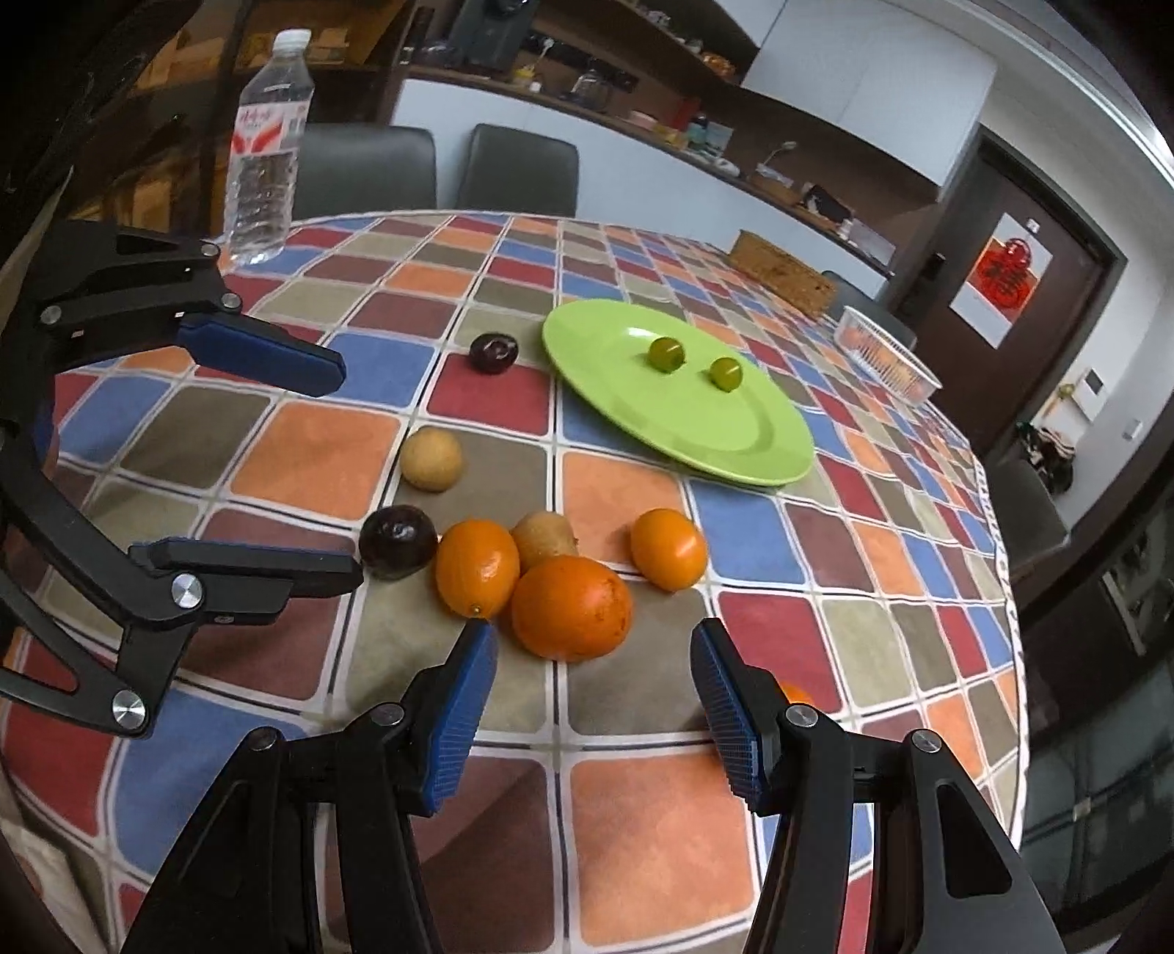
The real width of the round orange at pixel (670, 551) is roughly 3.7 cm.
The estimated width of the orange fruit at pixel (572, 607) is 3.9 cm.
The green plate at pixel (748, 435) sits 31.7 cm from the camera.
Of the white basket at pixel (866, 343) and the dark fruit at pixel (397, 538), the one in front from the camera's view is the dark fruit.
